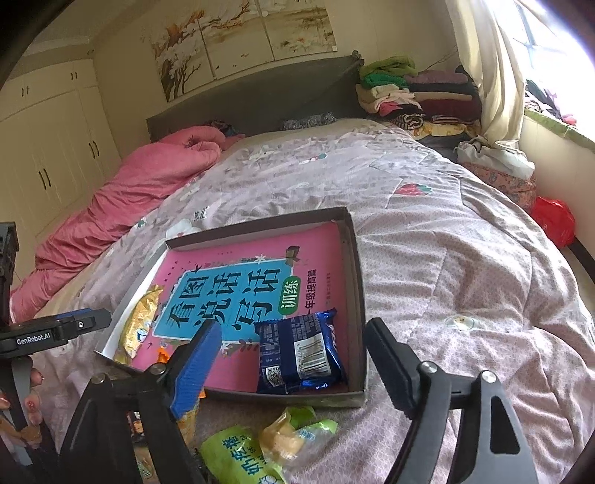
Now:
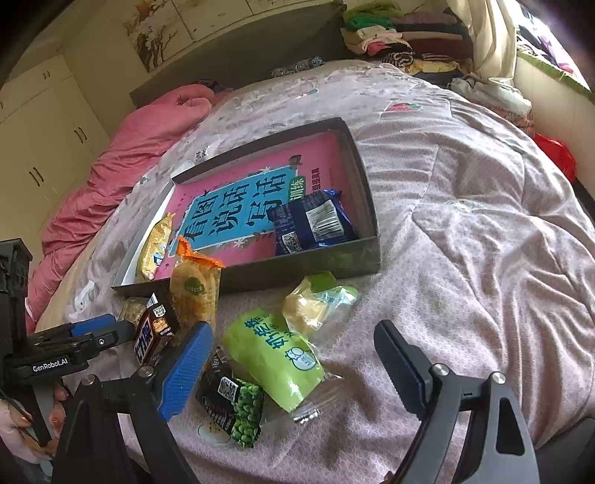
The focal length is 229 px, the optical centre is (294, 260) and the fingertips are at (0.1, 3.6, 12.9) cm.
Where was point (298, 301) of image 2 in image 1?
[276, 438]
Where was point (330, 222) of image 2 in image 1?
[317, 363]
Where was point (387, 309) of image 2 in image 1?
[363, 447]
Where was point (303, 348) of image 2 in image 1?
[276, 476]
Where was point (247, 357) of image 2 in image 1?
[223, 475]
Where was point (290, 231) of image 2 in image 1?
[275, 365]
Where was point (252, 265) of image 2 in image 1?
[234, 395]
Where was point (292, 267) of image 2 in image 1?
[274, 400]
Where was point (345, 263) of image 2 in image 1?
[327, 403]
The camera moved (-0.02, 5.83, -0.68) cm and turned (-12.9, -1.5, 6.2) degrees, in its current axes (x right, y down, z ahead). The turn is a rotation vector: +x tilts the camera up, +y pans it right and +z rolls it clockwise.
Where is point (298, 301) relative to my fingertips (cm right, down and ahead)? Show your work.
Match in image 1: (276, 438)
Lens distortion: too large to triangulate
Depth ≈ 14.0 cm
Right of the camera = (x - centre x) · depth / focal length = (298 - 294) · 14.0 / 229 = 0.2 cm
Down from the camera = (y - centre y) · depth / focal length = (301 - 260) · 14.0 / 229 = 2.5 cm
Offset = (right, down, depth) - fingertips = (0.2, 2.5, 14.0) - (0.1, 3.6, 12.9) = (0.1, -1.1, 1.1) cm
If I closed now, would that point be between the fingertips? maybe
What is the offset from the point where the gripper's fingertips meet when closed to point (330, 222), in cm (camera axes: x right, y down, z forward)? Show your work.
Match in image 1: (317, 363)
Lens distortion: too large to triangulate
Depth ≈ 15.4 cm
Right of the camera = (x - centre x) · depth / focal length = (330 - 294) · 15.4 / 229 = 2.4 cm
Down from the camera = (y - centre y) · depth / focal length = (222 - 260) · 15.4 / 229 = -2.6 cm
Offset = (right, down, depth) - fingertips = (2.4, -2.6, 15.4) - (0.1, 3.6, 12.9) = (2.3, -6.2, 2.5) cm
If I closed now, would that point be between the fingertips? no
